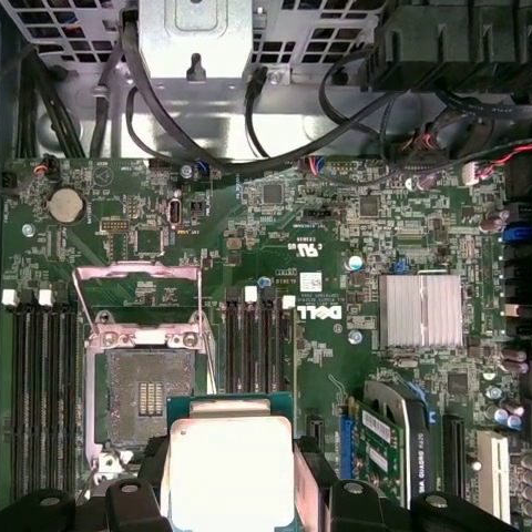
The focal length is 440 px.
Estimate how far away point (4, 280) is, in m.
0.262
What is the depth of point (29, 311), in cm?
25.6
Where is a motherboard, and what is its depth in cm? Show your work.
Location: (297, 222)
Edge pixels: (0, 326), (520, 346)
Apparent size = √((520 - 0)² + (346 - 326)²) = 520 px
Physical size ≈ 31.0 cm
Depth = focal length × physical size / apparent size = 440 × 31.0 / 520 = 26.2 cm
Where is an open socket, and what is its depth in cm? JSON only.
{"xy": [149, 389], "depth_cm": 25.7}
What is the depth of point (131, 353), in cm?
25.7
